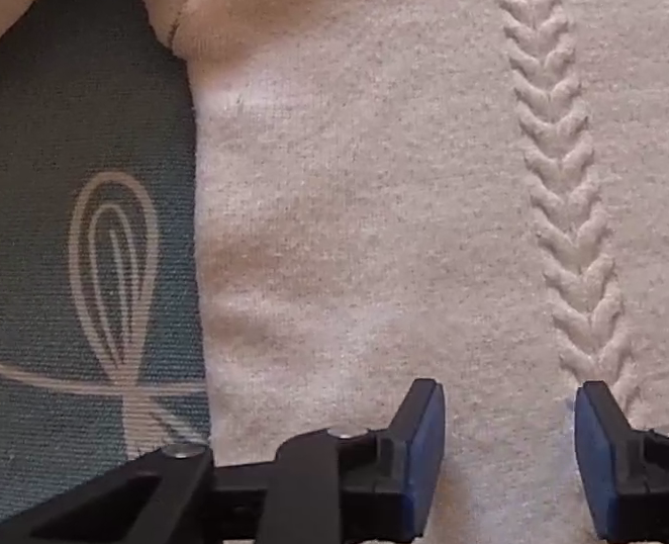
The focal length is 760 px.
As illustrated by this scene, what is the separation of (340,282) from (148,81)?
0.284 feet

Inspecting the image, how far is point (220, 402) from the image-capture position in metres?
0.181

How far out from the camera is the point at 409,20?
21.1cm

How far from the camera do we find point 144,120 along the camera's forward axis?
0.212m

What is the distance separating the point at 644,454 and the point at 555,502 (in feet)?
0.229

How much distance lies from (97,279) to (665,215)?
153 mm

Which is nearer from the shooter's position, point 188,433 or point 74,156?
point 188,433

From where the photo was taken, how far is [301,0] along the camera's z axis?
0.216 metres

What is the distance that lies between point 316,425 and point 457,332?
0.133 ft

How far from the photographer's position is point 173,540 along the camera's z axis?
0.083 metres

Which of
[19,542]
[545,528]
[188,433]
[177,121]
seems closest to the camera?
[19,542]

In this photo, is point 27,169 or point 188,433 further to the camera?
point 27,169

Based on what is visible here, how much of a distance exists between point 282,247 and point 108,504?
105 millimetres

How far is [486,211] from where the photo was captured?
0.189 meters

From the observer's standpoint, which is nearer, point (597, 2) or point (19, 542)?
point (19, 542)

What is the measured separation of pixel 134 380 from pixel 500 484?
95mm

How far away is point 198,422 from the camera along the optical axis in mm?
186

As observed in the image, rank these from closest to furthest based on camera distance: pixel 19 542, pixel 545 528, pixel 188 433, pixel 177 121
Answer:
1. pixel 19 542
2. pixel 545 528
3. pixel 188 433
4. pixel 177 121

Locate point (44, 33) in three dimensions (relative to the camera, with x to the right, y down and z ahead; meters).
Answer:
(-0.098, -0.074, 0.226)

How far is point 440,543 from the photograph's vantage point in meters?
0.164

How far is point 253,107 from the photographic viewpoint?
20.2 cm

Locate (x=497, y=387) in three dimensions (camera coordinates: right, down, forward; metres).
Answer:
(0.038, 0.028, 0.174)

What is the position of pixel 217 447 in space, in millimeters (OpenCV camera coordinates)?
(-29, 42, 178)
